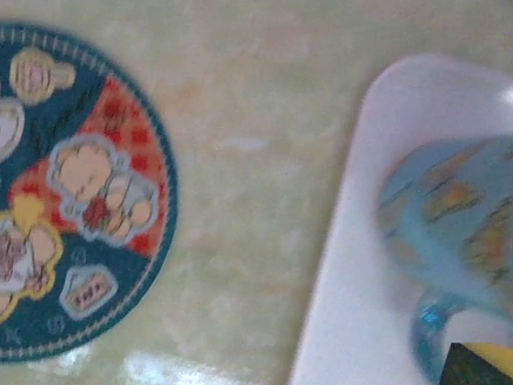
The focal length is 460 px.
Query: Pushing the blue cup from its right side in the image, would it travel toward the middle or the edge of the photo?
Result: The middle
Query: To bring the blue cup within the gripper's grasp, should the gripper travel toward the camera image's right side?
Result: Yes
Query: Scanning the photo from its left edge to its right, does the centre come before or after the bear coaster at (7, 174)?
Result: After
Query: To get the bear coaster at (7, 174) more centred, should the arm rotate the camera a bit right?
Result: No
